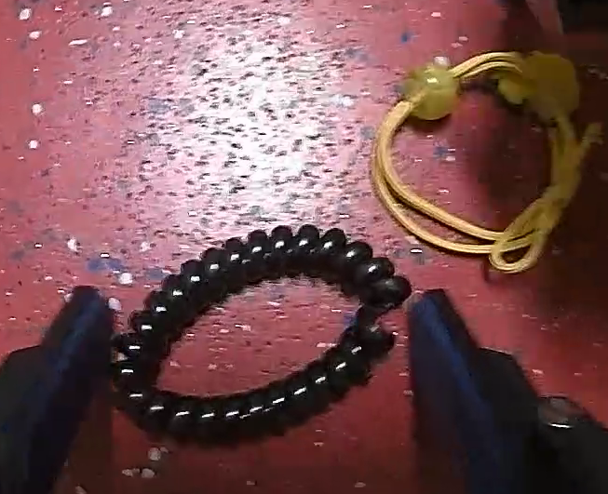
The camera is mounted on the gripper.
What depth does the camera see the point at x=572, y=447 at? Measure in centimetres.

7.6 centimetres

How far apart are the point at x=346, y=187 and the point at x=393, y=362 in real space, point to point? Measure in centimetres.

4.1 centimetres

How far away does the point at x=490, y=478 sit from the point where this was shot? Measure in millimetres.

79 millimetres

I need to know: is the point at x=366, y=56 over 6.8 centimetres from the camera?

Yes

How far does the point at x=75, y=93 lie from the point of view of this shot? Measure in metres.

0.126 metres

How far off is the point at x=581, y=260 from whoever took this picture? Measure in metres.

0.133 metres

